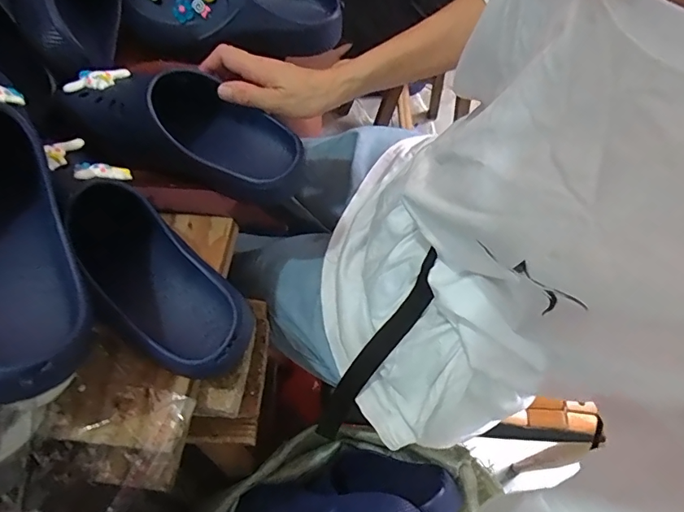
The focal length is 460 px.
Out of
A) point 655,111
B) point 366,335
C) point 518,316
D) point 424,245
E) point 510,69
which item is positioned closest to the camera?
point 655,111

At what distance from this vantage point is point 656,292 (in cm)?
18.6

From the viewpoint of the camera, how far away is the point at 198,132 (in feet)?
1.502

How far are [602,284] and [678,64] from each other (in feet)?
0.317

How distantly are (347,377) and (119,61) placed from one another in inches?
17.87

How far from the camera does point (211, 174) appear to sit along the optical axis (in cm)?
44.9

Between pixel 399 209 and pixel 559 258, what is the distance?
0.798 feet

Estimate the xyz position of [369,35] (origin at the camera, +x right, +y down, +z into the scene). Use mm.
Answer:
(44, -356, 738)

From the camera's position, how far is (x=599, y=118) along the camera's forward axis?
18.8cm

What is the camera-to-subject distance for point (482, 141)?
258 millimetres

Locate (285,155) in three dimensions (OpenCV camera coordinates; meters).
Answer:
(-0.057, -0.102, 0.462)

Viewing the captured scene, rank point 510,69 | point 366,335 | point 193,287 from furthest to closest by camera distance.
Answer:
1. point 366,335
2. point 193,287
3. point 510,69

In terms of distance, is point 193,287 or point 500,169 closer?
point 500,169

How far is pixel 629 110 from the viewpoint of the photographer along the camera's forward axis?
17.5 cm

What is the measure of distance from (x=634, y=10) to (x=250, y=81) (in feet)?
1.148

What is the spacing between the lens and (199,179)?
45.5 centimetres

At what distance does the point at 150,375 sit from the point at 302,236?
301 millimetres

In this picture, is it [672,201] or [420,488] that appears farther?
[420,488]

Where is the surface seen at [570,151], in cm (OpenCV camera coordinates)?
(10.0, -4.6, 20.4)

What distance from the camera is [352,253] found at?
21.59 inches

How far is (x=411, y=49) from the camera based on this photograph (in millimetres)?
454

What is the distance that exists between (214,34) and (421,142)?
0.297m
